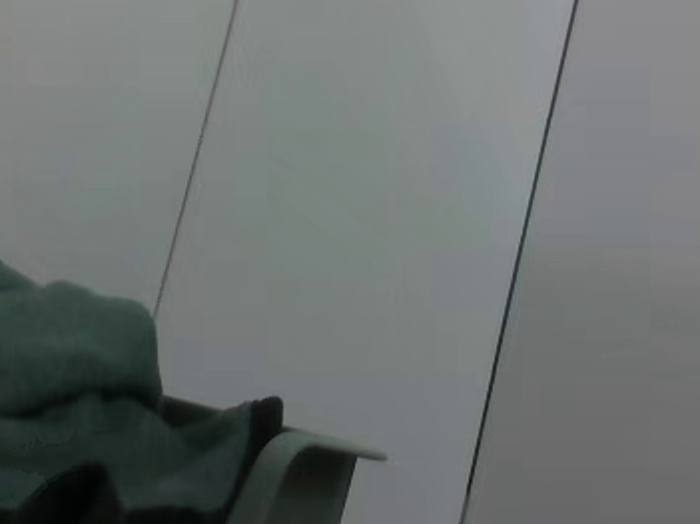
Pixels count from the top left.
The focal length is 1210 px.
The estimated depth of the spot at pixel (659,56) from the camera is 0.968 meters.
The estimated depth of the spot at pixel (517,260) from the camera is 0.974 meters.
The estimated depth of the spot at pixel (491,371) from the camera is 0.960 meters.
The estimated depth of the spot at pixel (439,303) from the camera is 0.883 meters.
